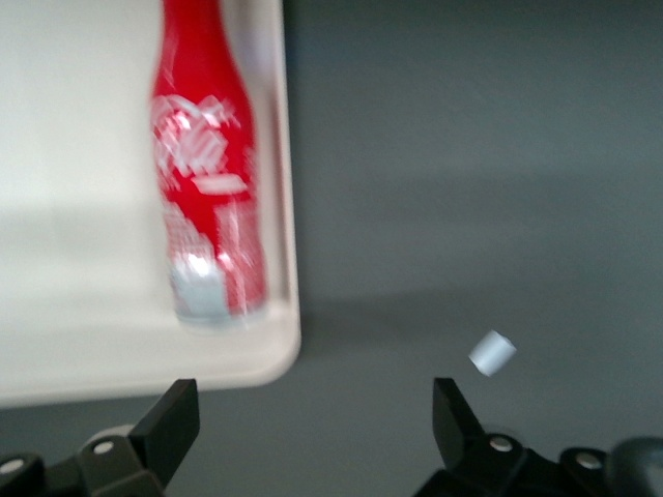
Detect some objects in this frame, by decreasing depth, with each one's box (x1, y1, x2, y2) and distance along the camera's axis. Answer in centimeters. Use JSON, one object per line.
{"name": "small white block", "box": [469, 330, 517, 377], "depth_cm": 29.4}
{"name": "white tray", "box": [0, 0, 300, 406], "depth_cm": 24.7}
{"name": "red bottle", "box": [150, 0, 266, 322], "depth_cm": 18.8}

